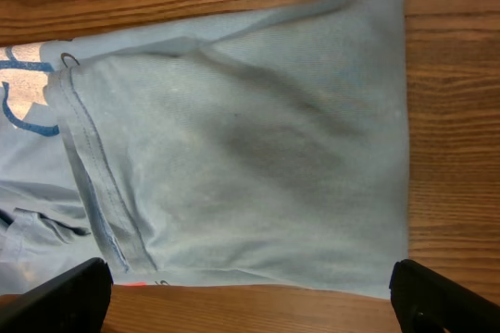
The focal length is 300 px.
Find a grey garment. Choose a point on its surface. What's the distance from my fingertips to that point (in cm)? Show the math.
Where the fingertips would meet: at (249, 275), depth: about 9.5 cm
Grey garment: at (235, 132), depth: about 19.3 cm
Forward = object depth - fingertip depth = 19.3 - 9.5 = 9.8 cm
Right of the fingertips: about -0.9 cm
Down from the fingertips: about -5.6 cm
Total distance = sqrt(forward^2 + right^2 + down^2) = sqrt(9.8^2 + (-0.9)^2 + (-5.6)^2) = 11.3 cm
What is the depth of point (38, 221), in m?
0.271
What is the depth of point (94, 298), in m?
0.087
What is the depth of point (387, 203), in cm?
19.1
